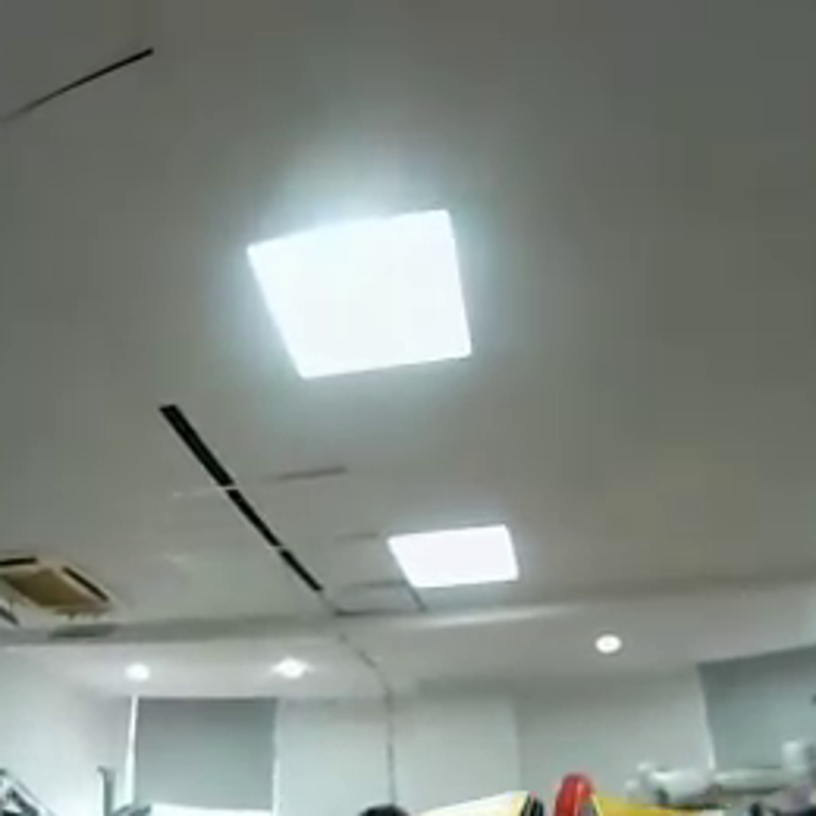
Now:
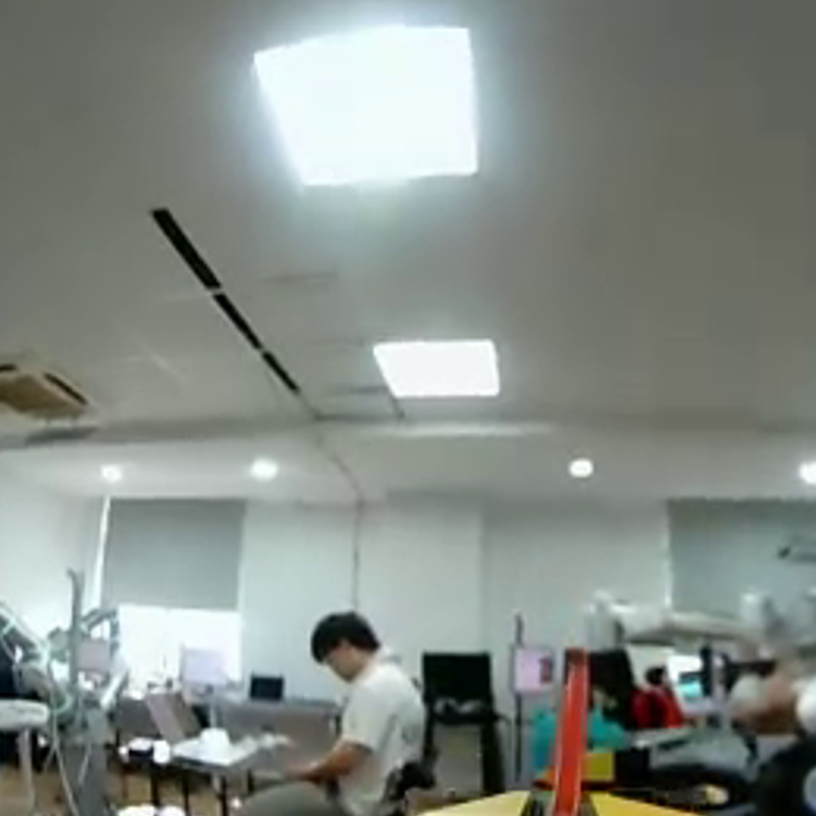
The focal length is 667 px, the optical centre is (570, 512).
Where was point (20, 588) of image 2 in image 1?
[50, 783]
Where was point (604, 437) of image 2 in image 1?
[626, 609]
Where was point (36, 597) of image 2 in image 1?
[66, 794]
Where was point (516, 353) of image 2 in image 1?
[529, 534]
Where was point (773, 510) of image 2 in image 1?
[803, 658]
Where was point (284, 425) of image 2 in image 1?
[307, 622]
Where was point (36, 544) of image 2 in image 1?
[64, 741]
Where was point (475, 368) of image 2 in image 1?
[492, 554]
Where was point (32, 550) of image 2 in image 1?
[61, 747]
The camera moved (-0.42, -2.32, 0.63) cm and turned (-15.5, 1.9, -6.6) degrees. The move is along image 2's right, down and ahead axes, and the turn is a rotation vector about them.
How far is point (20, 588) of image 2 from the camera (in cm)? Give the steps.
In image 1: (50, 783)
Lens distortion: too large to triangulate
Estimated depth ~ 415.5 cm
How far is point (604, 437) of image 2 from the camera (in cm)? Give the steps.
In image 1: (626, 609)
Lens distortion: small
With the camera's turn undone = (626, 609) rotated by (15.5, -1.9, 6.6) degrees = (602, 432)
Disparity in y = 432 - 437 = -5 px, too small to triangulate
Estimated depth ~ 415.1 cm
